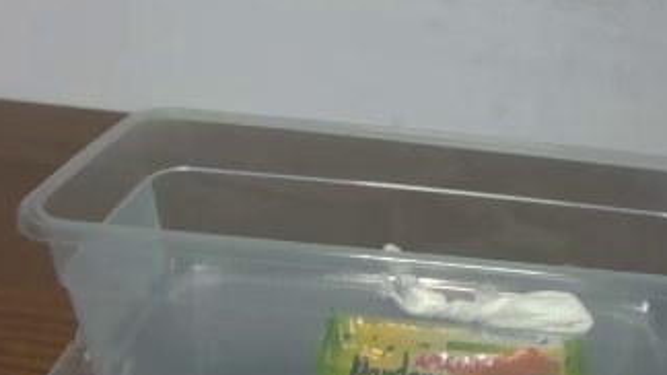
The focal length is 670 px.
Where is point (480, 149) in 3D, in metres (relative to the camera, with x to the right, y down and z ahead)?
(0.081, -0.021, 0.363)

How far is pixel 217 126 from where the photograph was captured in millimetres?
385

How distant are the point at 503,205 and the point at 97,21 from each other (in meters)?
0.412

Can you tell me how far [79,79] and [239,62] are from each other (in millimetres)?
149

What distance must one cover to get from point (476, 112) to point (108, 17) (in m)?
0.322

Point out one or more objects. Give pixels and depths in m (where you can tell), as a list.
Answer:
- clear tub (99,207)
- green-and-white wrapper (453,357): 0.280 m

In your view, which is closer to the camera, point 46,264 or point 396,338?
point 396,338

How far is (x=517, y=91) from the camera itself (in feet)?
1.870

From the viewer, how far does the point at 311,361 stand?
29.3cm

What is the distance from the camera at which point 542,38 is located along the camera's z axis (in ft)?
1.792

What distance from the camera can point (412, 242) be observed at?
15.46 inches

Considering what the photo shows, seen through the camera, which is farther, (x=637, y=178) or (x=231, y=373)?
(x=637, y=178)

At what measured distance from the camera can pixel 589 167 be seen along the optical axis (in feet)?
1.161

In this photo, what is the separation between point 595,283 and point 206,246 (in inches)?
5.88

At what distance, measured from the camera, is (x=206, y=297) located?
28.1 cm

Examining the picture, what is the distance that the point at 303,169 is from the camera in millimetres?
387

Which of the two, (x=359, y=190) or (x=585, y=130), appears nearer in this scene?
(x=359, y=190)

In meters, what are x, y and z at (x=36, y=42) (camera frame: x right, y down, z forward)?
(-0.251, -0.123, 0.644)
